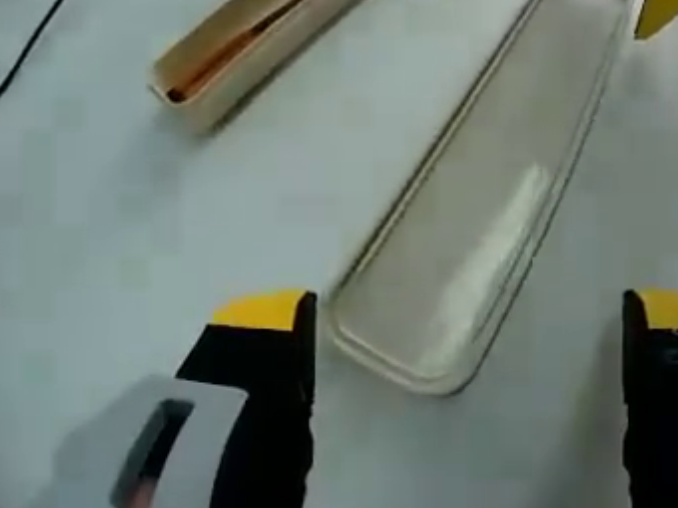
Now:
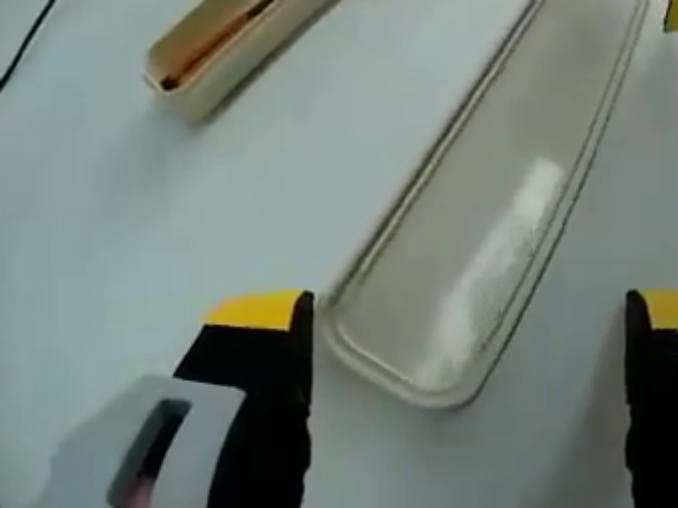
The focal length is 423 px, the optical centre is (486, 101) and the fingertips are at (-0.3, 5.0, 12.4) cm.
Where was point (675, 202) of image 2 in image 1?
[655, 207]
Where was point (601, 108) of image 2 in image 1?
[583, 117]
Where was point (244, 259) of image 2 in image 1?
[248, 263]
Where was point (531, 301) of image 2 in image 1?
[518, 296]
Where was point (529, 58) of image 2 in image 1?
[517, 71]
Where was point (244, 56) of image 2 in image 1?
[249, 71]
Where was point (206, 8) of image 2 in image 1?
[211, 24]
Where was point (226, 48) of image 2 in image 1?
[232, 63]
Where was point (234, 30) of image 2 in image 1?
[239, 46]
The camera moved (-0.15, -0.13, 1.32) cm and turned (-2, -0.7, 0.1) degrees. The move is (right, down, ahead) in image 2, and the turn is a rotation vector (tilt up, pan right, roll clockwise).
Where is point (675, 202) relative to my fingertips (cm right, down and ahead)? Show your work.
Same point in image 1: (655, 207)
Lens distortion: too large to triangulate
Depth by eye ≈ 14.6 cm
Right of the camera ≈ 7.2 cm
Down from the camera ≈ 3.8 cm
From the fingertips = (right, down, depth) − fingertips = (7.2, 3.8, 14.6) − (-0.3, 5.0, 12.4) = (7.5, -1.2, 2.2) cm
If I closed now, would that point be between the fingertips? no
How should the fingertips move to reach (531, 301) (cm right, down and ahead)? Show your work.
Same point in image 1: (518, 296)
Lens distortion: large, but it mostly cancels out here
Without the rotation = (518, 296) rotated by (2, 0.7, -0.1) degrees = (523, 278)
Shift in y = 278 − 301 = -23 px
Pixels from centre = 278 − 101 = 177 px
Depth = (focal length × move down − pixels from centre × move ahead) ÷ shift = (423 × (-0.13) − 177 × 1.32) ÷ (-23) = (-54.99 − 233.64) ÷ (-23) = -288.63 ÷ (-23) = 12.5 cm
Right of the camera ≈ 1.5 cm
Down from the camera ≈ 6.4 cm
From the fingertips = (right, down, depth) − fingertips = (1.5, 6.4, 12.5) − (-0.3, 5.0, 12.4) = (1.8, 1.4, 0.1) cm
If I closed now, would that point be between the fingertips? maybe
